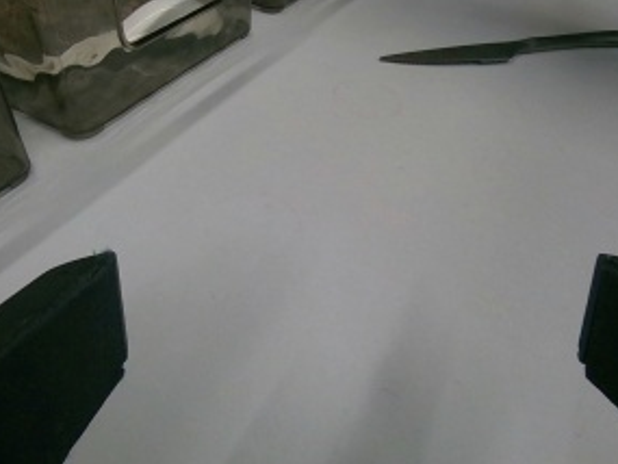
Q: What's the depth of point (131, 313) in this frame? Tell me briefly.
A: 16.2 cm or so.
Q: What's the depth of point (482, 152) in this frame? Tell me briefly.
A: 25.2 cm or so.
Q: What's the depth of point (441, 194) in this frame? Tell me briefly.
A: 22.5 cm or so.
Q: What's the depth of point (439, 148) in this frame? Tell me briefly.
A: 25.0 cm or so.
